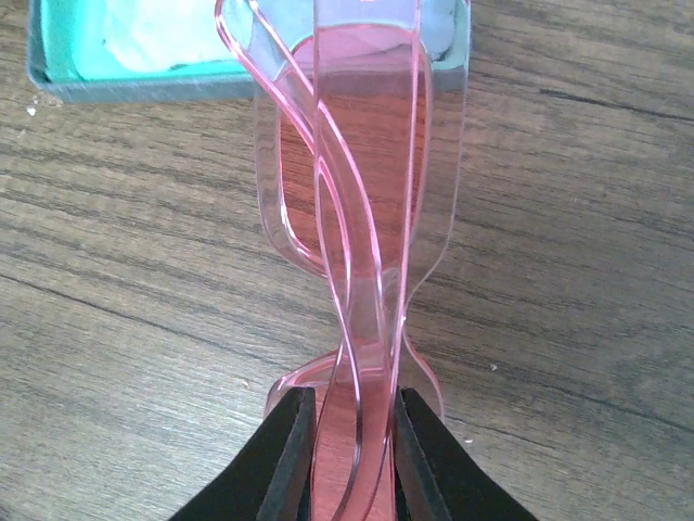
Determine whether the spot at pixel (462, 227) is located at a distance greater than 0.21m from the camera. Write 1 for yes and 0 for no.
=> 0
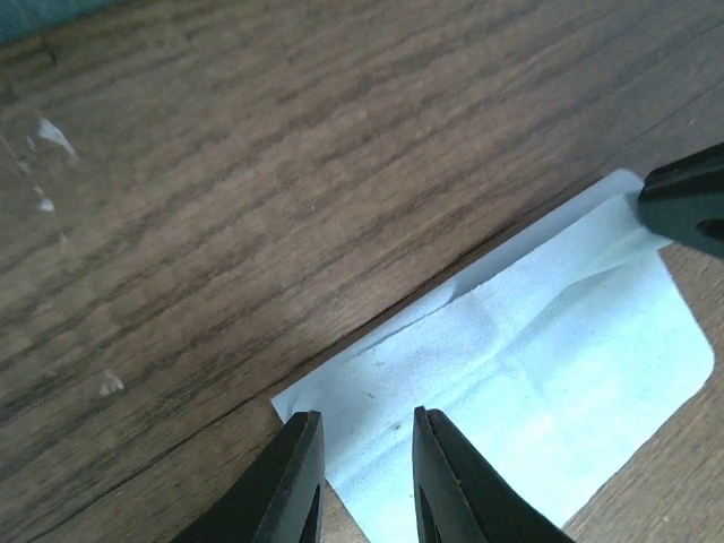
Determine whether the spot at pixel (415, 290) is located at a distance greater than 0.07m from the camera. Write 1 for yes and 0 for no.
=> 1
